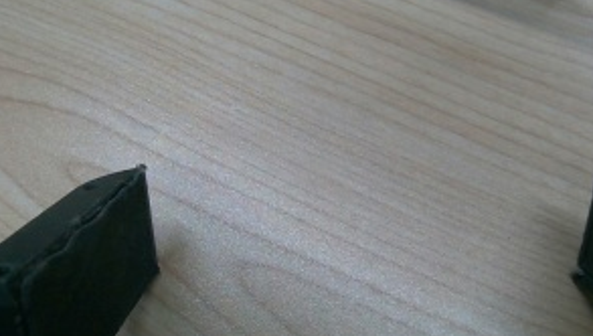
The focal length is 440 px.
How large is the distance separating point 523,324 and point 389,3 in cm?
9.3

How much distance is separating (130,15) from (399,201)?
0.310ft

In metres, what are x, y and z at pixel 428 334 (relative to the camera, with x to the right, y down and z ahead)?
(0.027, 0.034, 0.088)

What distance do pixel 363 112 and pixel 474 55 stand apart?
0.121 feet

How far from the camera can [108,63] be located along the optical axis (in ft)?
0.405

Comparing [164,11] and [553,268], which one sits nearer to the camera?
[553,268]

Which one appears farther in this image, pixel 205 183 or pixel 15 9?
pixel 15 9

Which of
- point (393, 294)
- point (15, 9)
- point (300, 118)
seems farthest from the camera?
point (15, 9)

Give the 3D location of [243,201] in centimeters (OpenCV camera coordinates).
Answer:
(-1.2, 0.8, 10.3)

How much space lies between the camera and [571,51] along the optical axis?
0.117 m

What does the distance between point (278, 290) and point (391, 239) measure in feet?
0.089

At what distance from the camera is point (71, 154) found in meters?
0.112

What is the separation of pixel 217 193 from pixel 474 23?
0.286ft

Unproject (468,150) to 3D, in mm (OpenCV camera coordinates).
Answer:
(42, -4, 106)

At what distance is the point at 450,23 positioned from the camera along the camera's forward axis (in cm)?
12.4

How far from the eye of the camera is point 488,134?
0.107m

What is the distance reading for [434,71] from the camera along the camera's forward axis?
0.117m

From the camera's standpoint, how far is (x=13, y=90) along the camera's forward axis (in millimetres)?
121

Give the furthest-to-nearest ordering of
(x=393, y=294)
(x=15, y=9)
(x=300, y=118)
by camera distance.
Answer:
(x=15, y=9) → (x=300, y=118) → (x=393, y=294)

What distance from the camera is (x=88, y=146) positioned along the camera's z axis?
11.2cm

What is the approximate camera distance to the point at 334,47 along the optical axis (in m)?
0.122
